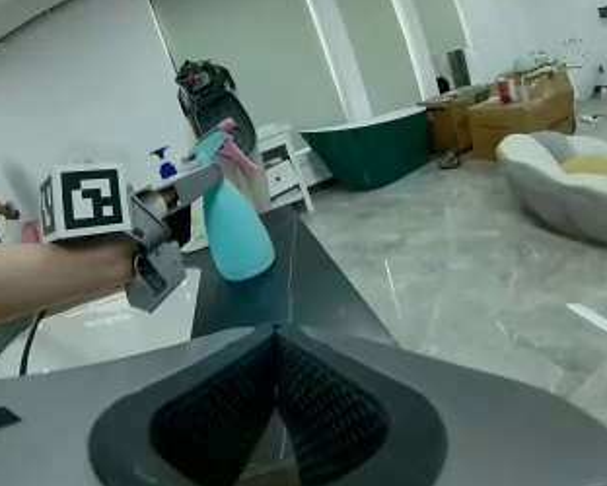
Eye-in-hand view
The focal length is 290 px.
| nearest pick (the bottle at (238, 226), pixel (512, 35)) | bottle at (238, 226) |
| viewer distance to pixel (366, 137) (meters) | 2.34 |
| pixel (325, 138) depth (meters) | 2.44 |
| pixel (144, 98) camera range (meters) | 2.27 |
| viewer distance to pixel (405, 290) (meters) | 1.41 |
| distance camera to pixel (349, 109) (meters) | 2.89 |
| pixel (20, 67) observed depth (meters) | 1.76 |
